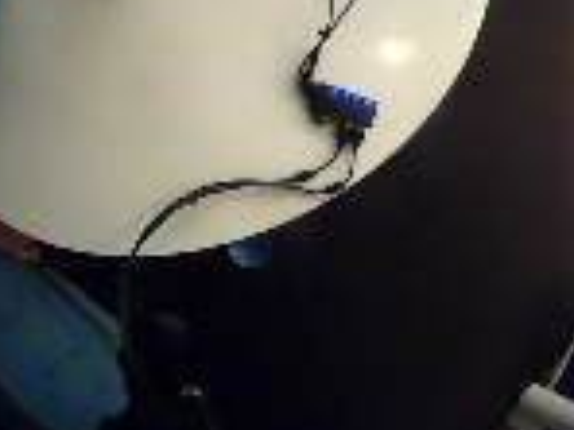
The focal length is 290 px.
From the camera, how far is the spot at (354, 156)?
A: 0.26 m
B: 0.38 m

B

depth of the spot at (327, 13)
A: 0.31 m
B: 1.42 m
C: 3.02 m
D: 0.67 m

A

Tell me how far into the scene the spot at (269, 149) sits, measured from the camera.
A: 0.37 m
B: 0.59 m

A

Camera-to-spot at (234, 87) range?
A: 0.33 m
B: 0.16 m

A

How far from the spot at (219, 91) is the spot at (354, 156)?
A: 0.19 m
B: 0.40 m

A

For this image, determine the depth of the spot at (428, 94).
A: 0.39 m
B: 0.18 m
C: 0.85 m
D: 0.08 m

A

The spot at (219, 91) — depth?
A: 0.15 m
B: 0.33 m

B

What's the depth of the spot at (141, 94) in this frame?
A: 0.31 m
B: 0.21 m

A

